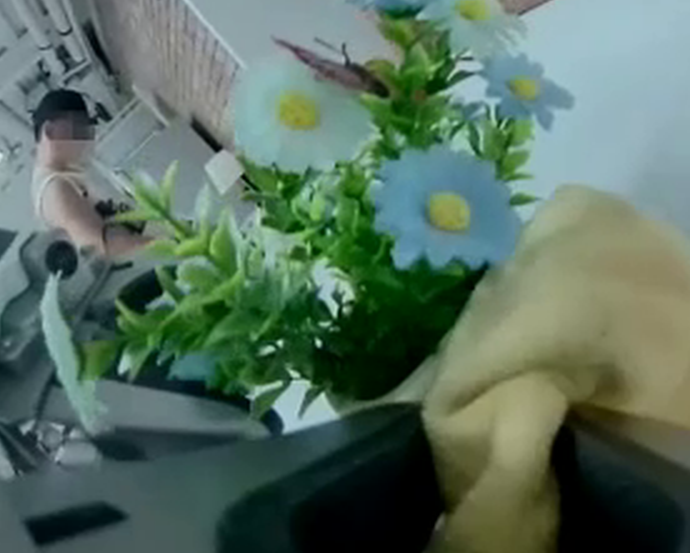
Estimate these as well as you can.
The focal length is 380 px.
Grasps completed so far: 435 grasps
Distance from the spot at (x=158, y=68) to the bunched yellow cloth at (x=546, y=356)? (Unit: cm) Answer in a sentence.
They're about 285.7 cm apart.
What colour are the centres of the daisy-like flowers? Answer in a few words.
Yellow
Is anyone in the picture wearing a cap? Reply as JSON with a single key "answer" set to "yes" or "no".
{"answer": "yes"}
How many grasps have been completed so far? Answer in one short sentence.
So far, 435 grasps have been completed.
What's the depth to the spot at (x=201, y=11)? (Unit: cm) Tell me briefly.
Somewhere near 53.6 cm.
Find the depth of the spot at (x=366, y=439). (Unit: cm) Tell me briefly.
8.2 cm or so.
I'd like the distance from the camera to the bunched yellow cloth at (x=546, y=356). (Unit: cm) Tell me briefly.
Roughly 8.3 cm.
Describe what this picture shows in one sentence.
A bunch of daisy-like flowers with green leaves stands beside a bunched cloth, with a person and a brick wall in the background.
